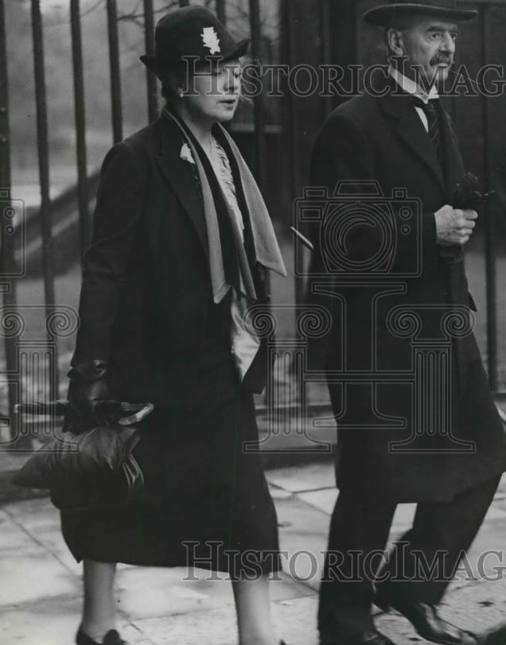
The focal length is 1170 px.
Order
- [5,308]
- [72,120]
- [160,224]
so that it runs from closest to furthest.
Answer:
[160,224] < [5,308] < [72,120]

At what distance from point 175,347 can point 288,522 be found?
2.88 feet

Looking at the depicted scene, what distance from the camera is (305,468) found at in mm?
3949

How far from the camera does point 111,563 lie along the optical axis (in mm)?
3636

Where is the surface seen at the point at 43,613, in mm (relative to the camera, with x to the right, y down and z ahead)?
(-672, 933, 3745)

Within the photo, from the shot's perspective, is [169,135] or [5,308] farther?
[5,308]

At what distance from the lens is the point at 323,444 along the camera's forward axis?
3.90 m

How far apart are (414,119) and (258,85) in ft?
1.80

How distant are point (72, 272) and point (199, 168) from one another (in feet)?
3.19

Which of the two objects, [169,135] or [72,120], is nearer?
[169,135]

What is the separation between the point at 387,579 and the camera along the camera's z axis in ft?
12.3

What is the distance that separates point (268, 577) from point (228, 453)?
16.1 inches

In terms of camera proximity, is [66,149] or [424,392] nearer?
[424,392]

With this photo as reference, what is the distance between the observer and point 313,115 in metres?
4.03

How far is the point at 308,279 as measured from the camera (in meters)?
3.72

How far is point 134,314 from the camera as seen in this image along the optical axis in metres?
3.50

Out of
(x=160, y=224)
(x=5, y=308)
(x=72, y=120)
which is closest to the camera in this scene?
(x=160, y=224)

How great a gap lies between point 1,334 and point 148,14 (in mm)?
1337

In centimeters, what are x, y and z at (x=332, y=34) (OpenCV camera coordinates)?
(30, -108, 436)

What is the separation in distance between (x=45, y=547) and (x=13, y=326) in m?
0.79

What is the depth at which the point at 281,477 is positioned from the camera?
391 centimetres

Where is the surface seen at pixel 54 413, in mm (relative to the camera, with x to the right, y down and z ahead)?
(-634, 290, 3737)

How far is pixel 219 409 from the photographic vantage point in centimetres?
356
